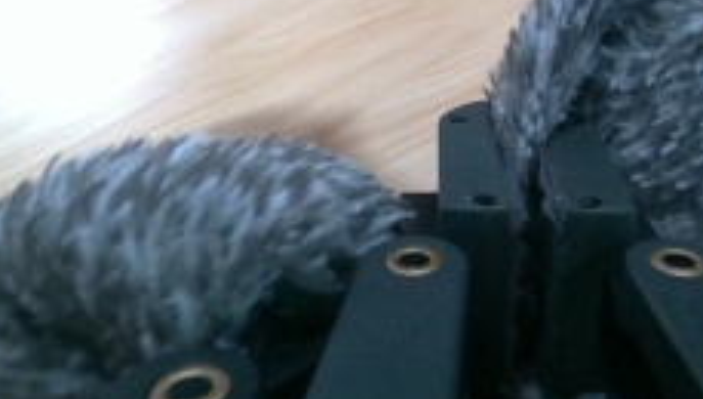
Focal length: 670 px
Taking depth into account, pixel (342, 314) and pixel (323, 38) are 23.5 cm apart.
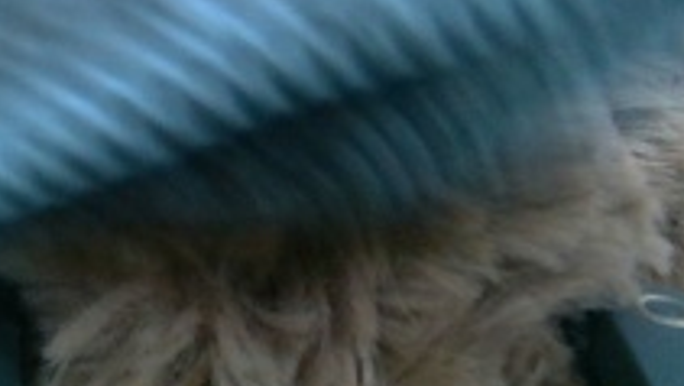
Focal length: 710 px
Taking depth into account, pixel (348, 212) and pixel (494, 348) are 1.9 cm apart.
